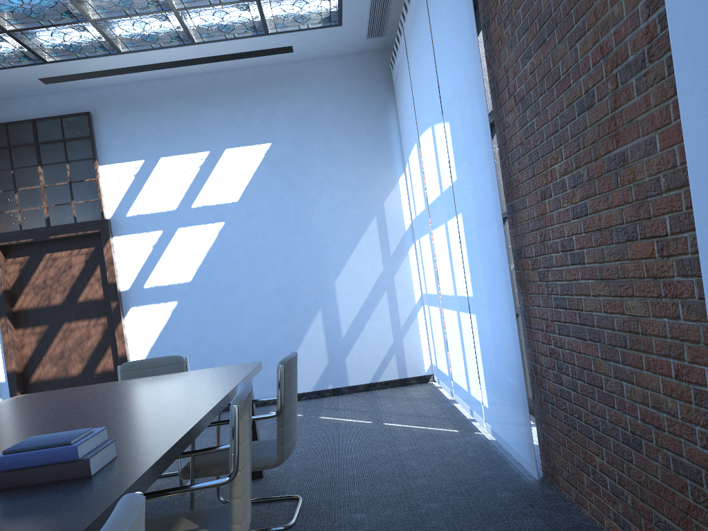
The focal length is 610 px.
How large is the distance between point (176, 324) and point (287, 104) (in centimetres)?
292

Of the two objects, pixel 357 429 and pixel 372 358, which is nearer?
pixel 357 429

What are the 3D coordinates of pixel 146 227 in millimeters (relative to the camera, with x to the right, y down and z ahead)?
(-2443, -741, 7226)

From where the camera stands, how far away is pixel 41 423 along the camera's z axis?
2.99m

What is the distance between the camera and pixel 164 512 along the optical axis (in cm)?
391

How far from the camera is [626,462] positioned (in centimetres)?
245

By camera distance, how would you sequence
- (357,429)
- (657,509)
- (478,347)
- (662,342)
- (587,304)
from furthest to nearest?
(357,429)
(478,347)
(587,304)
(657,509)
(662,342)

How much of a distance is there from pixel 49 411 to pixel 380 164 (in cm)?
490

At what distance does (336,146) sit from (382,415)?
327cm

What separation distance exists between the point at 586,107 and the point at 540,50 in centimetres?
54

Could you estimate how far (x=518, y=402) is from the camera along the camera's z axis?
144 inches

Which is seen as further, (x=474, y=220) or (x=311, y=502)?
(x=474, y=220)

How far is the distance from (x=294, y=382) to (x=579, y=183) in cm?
188

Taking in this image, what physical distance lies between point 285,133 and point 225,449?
17.1 ft

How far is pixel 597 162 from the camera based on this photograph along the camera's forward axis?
91.8 inches

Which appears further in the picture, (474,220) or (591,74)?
(474,220)

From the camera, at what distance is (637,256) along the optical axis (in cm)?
212

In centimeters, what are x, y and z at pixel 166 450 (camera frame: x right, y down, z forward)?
(-62, 53, 203)

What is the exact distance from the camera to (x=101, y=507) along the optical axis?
4.94 ft

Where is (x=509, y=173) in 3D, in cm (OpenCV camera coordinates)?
(88, -65, 345)

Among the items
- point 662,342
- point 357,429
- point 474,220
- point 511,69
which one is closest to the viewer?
point 662,342

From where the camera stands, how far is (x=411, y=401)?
6.35 metres

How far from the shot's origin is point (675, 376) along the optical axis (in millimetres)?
1984
